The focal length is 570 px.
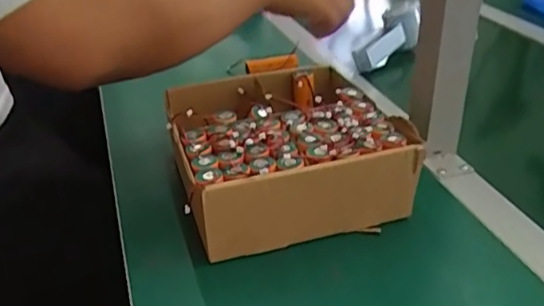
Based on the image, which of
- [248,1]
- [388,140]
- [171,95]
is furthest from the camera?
[248,1]

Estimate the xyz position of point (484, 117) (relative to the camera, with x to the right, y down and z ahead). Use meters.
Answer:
(0.516, -0.086, 1.391)

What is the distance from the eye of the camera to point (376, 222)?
0.48 meters

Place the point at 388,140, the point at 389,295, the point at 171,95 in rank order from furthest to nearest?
the point at 171,95 → the point at 388,140 → the point at 389,295

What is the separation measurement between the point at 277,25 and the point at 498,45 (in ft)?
1.88

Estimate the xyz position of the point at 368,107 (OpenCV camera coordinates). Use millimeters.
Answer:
(86, -41, 512)

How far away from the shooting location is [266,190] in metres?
0.43

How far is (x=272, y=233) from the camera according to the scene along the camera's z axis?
453 millimetres

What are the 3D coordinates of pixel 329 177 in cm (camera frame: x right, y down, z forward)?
(4.5, 1.9, 44.3)

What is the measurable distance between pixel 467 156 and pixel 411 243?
3.613 feet

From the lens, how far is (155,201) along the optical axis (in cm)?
54.0

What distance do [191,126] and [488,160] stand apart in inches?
45.35

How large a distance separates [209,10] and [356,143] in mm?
215

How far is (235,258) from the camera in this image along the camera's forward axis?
454 mm

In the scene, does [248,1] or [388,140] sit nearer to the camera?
[388,140]

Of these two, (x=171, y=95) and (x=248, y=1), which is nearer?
(x=171, y=95)

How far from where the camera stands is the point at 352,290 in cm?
41.1

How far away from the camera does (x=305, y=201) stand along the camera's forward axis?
1.467ft

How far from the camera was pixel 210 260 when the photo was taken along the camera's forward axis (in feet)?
1.46

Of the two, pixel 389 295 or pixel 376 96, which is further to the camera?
pixel 376 96

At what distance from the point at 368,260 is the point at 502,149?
1.08 meters

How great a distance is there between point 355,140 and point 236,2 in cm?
23.4

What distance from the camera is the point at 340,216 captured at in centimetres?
46.7
